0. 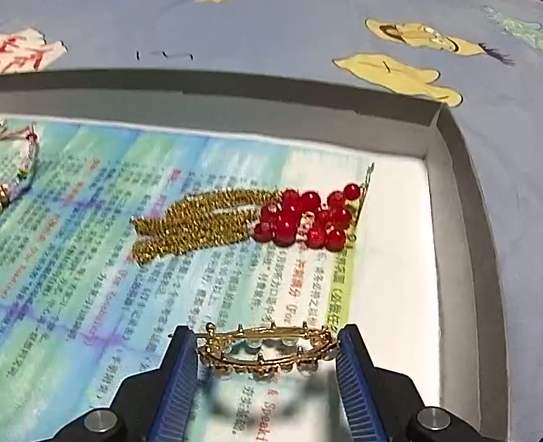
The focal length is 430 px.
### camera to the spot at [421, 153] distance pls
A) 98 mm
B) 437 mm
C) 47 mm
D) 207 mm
D

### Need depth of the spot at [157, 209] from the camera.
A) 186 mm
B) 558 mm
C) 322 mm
A

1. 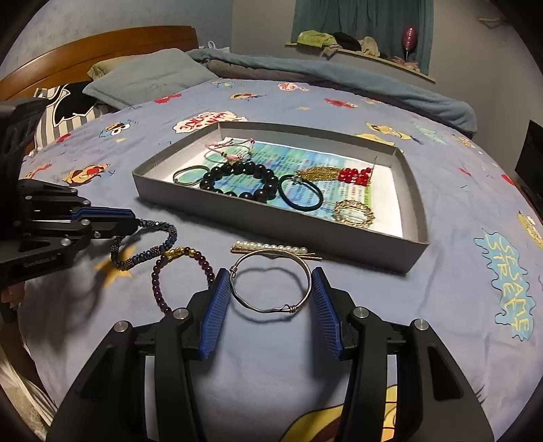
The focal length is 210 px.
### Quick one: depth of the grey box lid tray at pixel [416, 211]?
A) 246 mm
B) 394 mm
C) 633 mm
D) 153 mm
D

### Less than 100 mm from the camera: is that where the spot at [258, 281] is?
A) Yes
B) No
B

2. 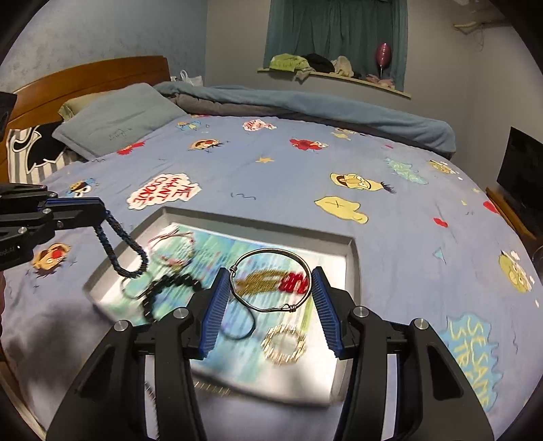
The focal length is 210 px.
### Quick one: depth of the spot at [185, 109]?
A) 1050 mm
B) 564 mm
A

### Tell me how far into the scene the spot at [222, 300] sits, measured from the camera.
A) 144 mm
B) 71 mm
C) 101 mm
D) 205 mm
C

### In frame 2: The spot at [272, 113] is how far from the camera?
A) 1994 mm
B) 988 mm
B

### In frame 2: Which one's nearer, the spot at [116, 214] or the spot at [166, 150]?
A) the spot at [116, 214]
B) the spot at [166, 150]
A

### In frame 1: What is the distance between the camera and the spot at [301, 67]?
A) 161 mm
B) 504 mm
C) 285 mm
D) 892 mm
D

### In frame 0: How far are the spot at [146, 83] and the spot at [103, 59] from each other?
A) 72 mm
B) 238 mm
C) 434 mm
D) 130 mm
D

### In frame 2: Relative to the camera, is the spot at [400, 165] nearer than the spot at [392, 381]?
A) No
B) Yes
A

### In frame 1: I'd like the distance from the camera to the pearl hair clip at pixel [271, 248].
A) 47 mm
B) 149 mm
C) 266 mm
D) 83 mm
B

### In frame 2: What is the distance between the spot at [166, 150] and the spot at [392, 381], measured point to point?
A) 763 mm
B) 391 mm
A

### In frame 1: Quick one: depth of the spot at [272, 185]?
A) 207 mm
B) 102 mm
A

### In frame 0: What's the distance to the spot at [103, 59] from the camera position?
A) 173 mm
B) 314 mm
B

